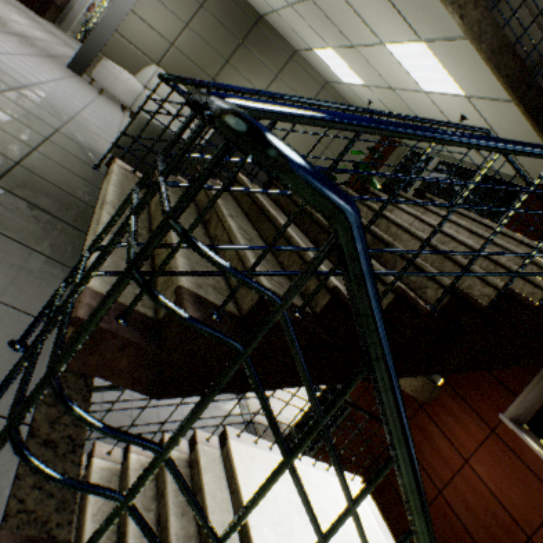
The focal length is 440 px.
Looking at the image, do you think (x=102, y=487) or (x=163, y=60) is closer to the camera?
(x=102, y=487)

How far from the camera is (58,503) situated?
1154mm

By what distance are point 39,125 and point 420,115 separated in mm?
5989

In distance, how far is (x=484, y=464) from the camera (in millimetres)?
5151

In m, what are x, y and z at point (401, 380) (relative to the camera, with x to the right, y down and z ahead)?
(1.73, 1.41, 5.77)

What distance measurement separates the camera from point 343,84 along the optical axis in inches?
361

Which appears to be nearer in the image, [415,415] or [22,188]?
[22,188]

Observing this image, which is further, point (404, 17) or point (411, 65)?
point (411, 65)

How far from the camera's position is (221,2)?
870cm

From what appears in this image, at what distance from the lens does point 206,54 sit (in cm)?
905

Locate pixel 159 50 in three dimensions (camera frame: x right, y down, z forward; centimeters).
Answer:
(-220, -446, 883)

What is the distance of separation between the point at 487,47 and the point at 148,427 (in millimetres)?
7082

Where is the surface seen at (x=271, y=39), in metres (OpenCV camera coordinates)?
(0.03, -5.02, 9.21)

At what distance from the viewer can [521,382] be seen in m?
5.22

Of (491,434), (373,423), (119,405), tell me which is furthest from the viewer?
(119,405)

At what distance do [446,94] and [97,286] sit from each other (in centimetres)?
583

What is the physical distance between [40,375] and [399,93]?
7242 millimetres

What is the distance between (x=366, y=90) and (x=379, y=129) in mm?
7591

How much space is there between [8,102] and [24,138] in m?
0.82

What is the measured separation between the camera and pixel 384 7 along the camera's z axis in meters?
4.99

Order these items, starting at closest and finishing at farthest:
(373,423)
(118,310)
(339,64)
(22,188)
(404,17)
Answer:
1. (118,310)
2. (22,188)
3. (404,17)
4. (373,423)
5. (339,64)

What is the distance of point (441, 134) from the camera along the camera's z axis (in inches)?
64.7

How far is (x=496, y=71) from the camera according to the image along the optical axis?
4.29 m
